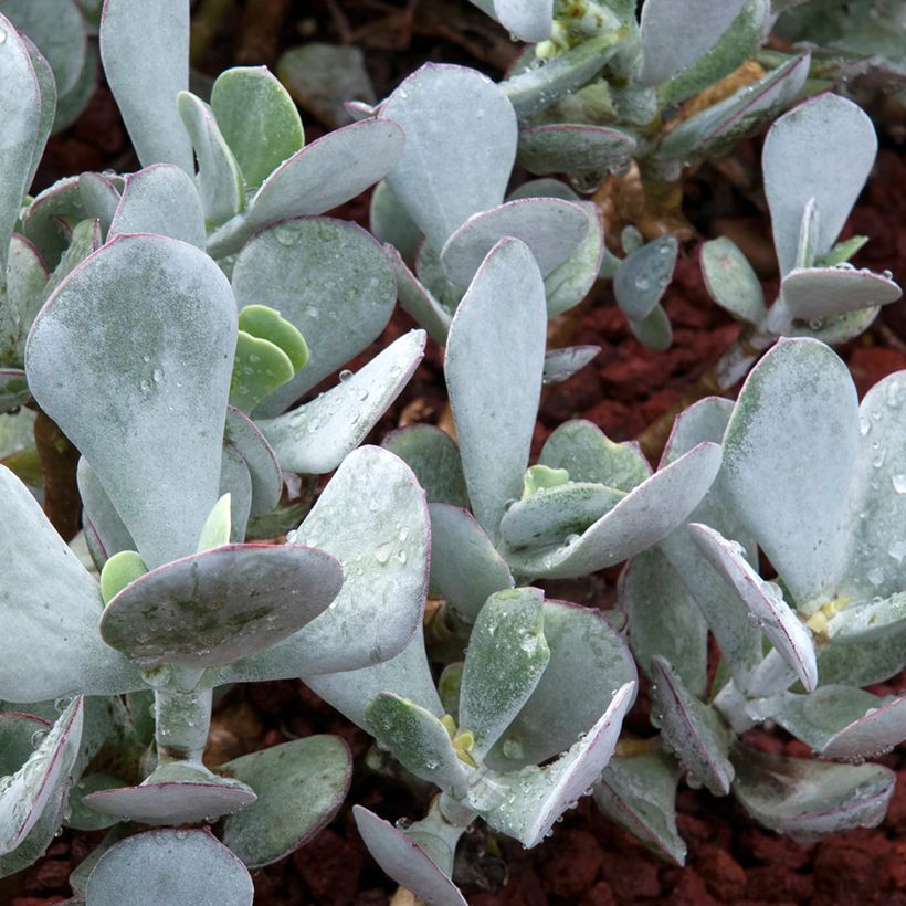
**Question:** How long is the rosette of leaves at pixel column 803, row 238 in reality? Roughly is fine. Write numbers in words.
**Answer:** twelve centimetres

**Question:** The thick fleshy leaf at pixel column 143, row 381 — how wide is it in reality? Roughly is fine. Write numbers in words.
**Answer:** five centimetres

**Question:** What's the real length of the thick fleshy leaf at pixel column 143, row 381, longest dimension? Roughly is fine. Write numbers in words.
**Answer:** nine centimetres

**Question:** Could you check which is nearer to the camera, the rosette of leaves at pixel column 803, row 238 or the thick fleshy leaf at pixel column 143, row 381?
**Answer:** the thick fleshy leaf

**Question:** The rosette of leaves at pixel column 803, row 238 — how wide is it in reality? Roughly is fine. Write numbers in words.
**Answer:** eight centimetres

